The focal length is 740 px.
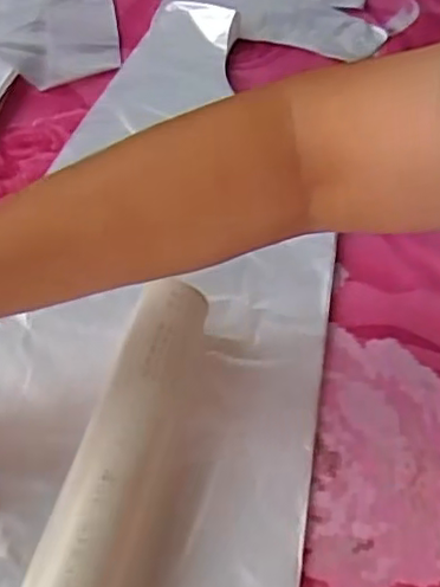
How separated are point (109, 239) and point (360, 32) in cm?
38.2

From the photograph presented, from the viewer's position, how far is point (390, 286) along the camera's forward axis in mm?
463

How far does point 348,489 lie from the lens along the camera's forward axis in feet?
1.29

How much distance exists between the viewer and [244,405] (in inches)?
16.10

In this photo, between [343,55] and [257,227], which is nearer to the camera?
[257,227]

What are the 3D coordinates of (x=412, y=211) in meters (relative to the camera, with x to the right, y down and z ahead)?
(0.082, -0.035, 0.312)

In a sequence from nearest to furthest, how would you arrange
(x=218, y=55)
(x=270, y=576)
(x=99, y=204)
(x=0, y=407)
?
(x=99, y=204), (x=270, y=576), (x=0, y=407), (x=218, y=55)

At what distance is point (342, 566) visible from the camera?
373mm

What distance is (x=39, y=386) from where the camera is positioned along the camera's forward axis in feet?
1.35

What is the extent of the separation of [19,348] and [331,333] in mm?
179

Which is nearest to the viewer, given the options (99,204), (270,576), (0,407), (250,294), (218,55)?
(99,204)

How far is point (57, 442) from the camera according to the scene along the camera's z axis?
0.39m

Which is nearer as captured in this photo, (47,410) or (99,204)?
(99,204)

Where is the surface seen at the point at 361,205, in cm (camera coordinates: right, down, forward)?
(6.1, -3.9, 31.7)

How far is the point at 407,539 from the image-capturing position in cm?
38.2

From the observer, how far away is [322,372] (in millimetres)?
426

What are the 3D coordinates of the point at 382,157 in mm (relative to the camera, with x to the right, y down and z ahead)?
(67, -56, 299)

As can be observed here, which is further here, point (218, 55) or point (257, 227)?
point (218, 55)

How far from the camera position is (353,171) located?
0.30 m

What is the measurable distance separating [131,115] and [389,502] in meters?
0.31

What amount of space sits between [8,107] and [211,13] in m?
0.18

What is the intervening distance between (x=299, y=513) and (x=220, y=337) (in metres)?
0.10

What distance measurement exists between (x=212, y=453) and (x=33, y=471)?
0.293 ft
